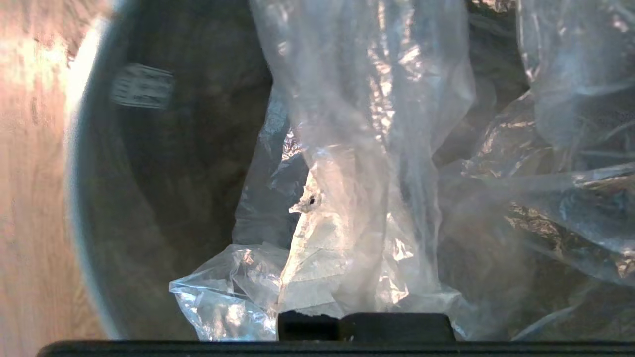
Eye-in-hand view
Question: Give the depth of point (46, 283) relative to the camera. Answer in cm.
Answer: 59.3 centimeters

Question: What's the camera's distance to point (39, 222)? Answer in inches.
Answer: 22.2 inches

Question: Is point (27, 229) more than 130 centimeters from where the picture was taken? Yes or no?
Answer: no

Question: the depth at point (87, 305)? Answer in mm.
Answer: 575 millimeters

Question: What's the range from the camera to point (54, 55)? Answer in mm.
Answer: 486 millimeters

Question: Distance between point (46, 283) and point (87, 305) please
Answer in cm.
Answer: 9.6 centimeters

